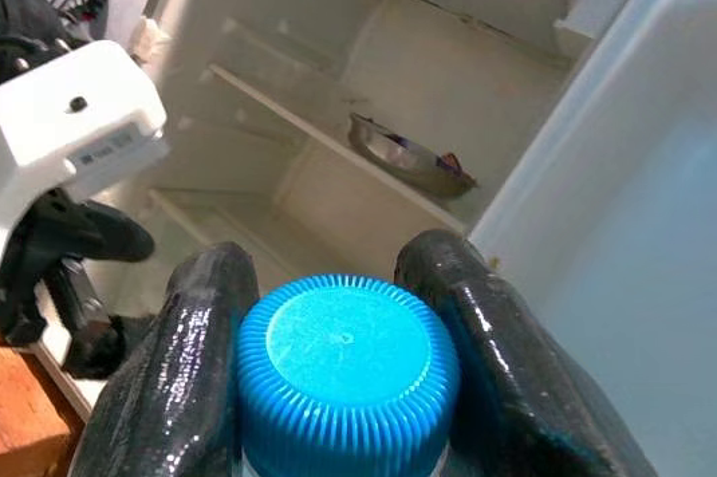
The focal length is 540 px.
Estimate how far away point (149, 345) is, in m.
0.068
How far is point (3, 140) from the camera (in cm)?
16.4
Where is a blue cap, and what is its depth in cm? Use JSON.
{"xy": [349, 371], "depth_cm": 6.7}
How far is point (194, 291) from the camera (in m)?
0.076
